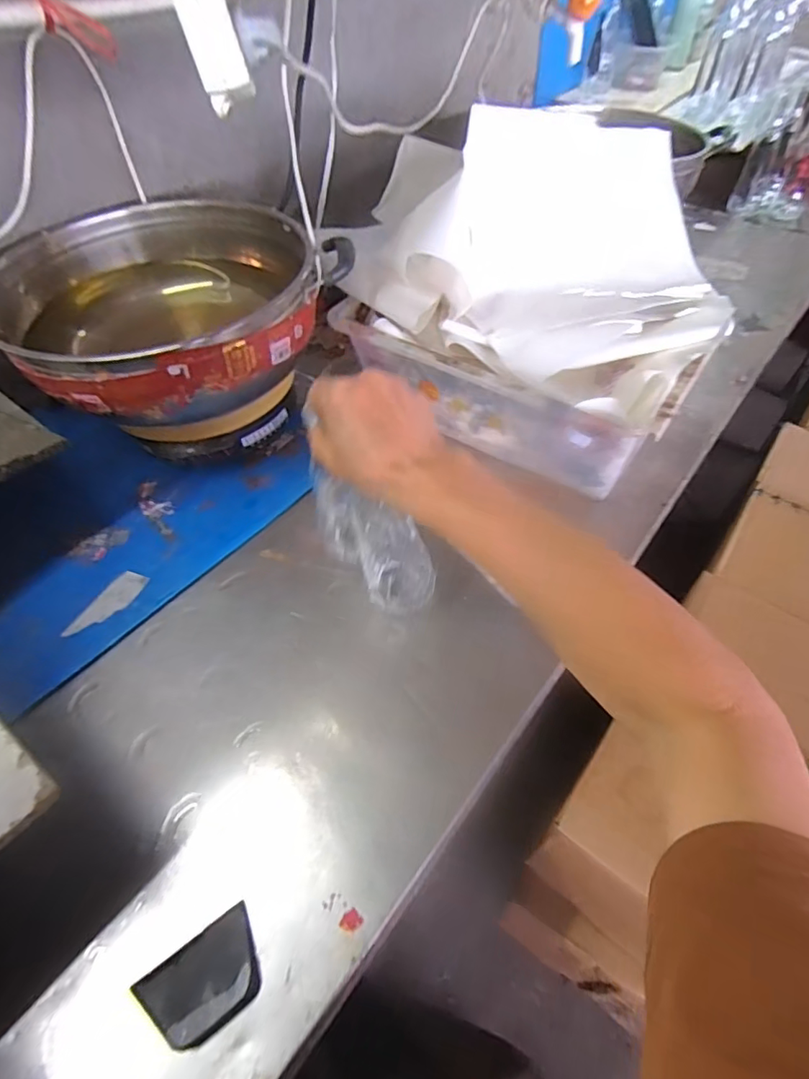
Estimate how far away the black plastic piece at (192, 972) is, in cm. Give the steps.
Edges: (135, 1000), (247, 912)
Real size: about 9.7 cm
Size in pixels = sqrt((247 - 135)^2 + (1000 - 912)^2) = 142 px
Focal length: about 520 px
Depth = focal length * real size / size in pixels = 520 * 9.7 / 142 = 35.5 cm
